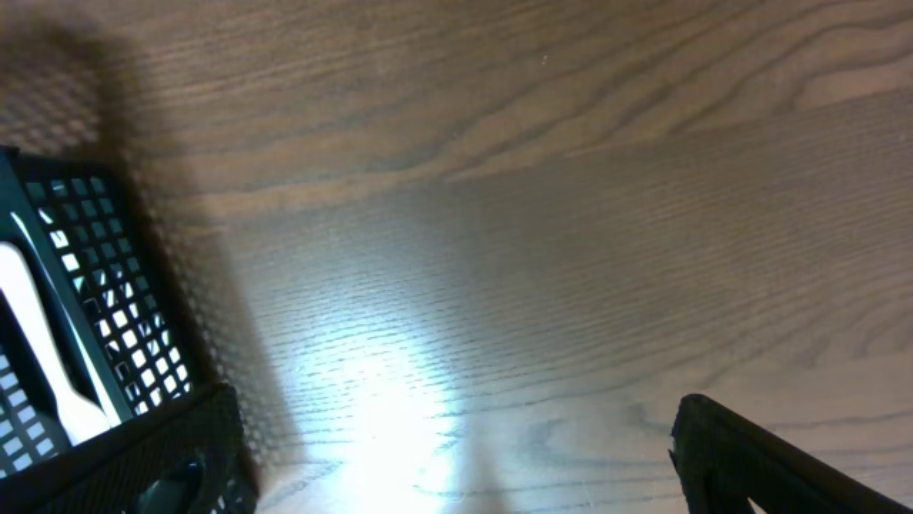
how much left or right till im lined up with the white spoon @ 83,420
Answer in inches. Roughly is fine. 10 inches left
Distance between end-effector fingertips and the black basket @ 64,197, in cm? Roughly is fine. Approximately 25 centimetres
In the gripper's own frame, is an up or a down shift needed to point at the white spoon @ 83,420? Down
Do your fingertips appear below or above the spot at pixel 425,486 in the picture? Above
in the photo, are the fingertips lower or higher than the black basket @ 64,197 Lower
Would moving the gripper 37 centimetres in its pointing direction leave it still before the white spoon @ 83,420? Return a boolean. False
